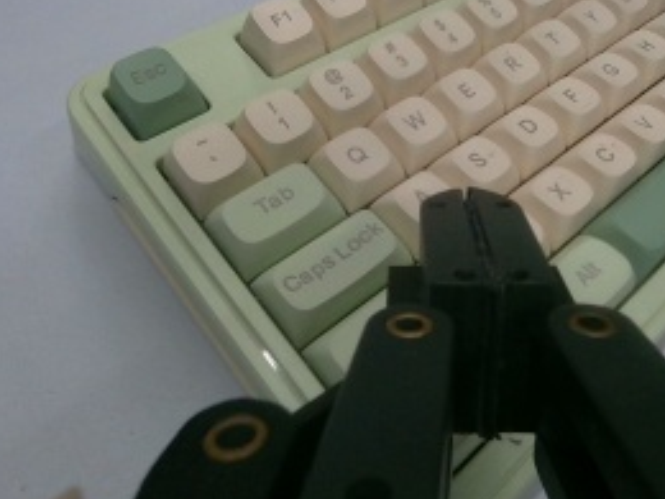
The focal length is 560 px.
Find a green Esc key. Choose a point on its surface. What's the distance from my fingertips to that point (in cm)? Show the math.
Where the fingertips would meet: pixel (454, 242), depth ≈ 11.4 cm
Green Esc key: pixel (157, 98), depth ≈ 13.1 cm
Forward = object depth - fingertip depth = 13.1 - 11.4 = 1.7 cm
Right of the fingertips ≈ -6.9 cm
Down from the fingertips ≈ -3.3 cm
Straight-line distance = √(forward² + right² + down²) = √(1.7² + (-6.9)² + (-3.3)²) = 7.8 cm
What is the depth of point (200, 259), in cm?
12.1
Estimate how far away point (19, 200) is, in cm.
15.4
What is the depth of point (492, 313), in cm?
7.7
